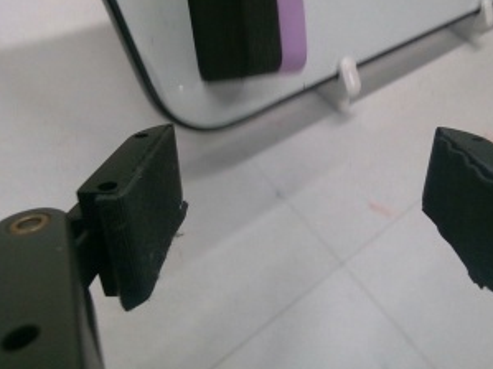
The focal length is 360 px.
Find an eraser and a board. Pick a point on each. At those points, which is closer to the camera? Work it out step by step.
Eraser: pixel (246, 27), depth ≈ 14.1 cm
Board: pixel (378, 17), depth ≈ 22.9 cm
Depths: 14.1 < 22.9
Closer to the camera: eraser
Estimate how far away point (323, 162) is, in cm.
21.3
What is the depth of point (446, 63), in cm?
29.1
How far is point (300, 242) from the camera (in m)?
0.181
